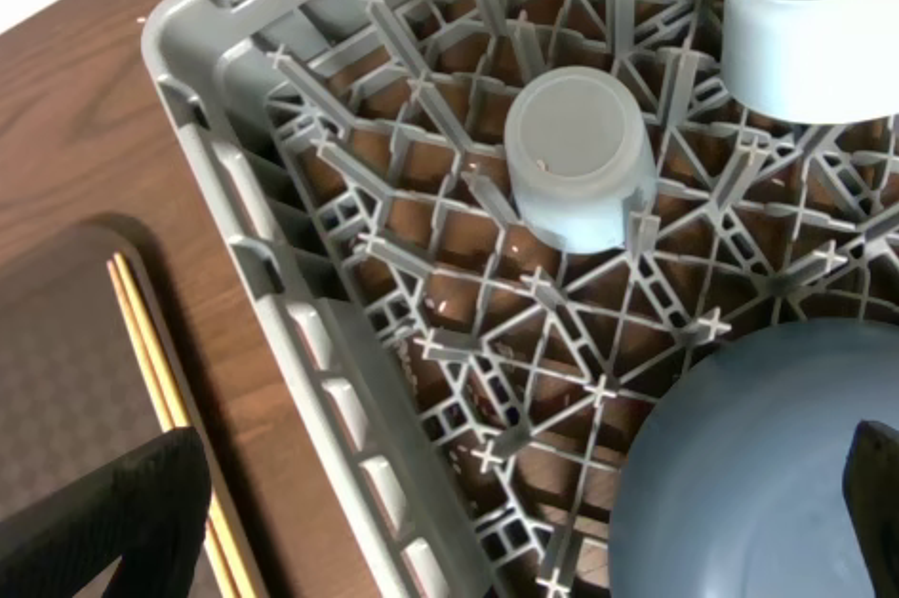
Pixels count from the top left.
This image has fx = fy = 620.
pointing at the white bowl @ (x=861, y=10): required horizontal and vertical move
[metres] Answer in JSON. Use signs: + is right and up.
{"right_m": 0.124, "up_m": 0.058}

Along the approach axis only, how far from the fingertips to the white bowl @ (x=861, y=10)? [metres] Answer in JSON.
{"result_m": 0.179}

